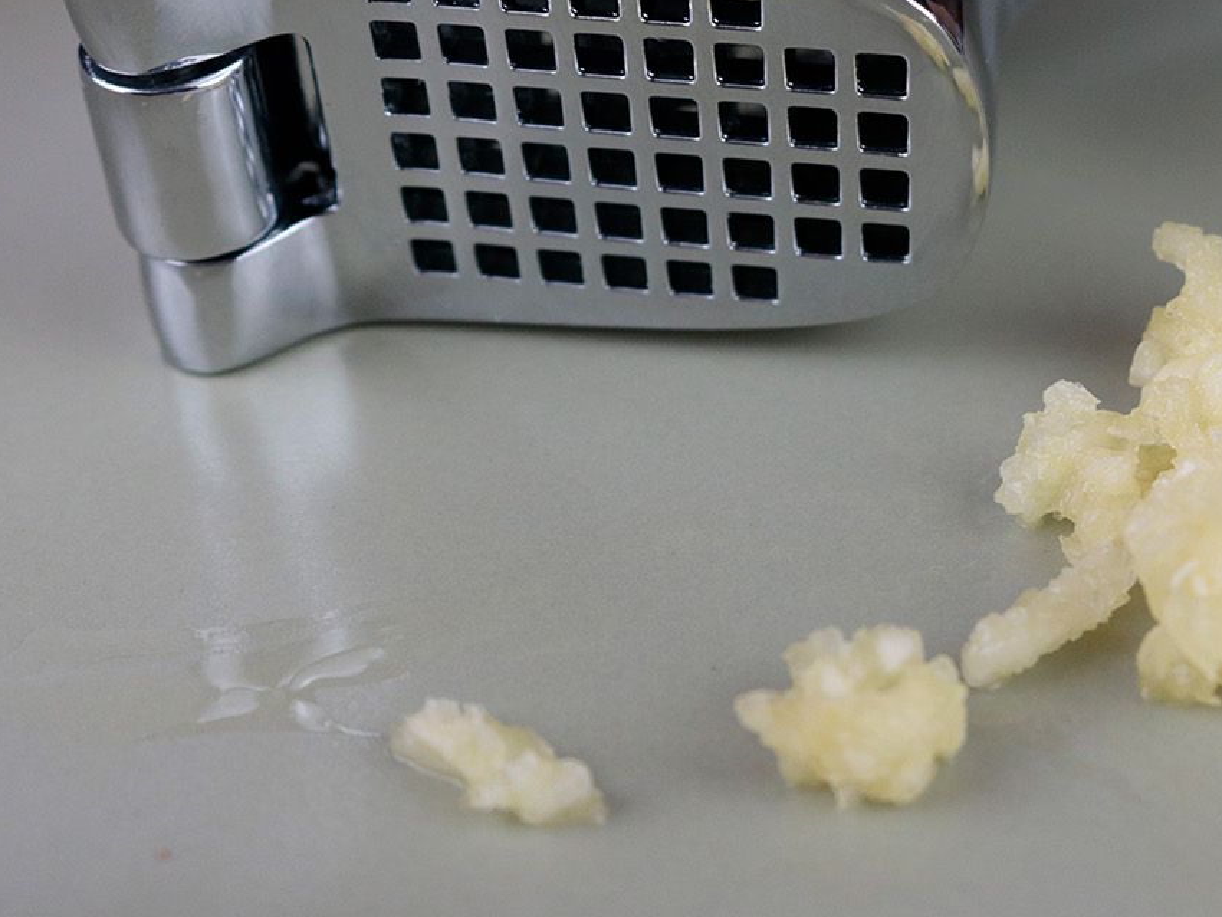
Prompt: how wide would u say the garlic press hinge is
Response: ~1.4 centimeters.

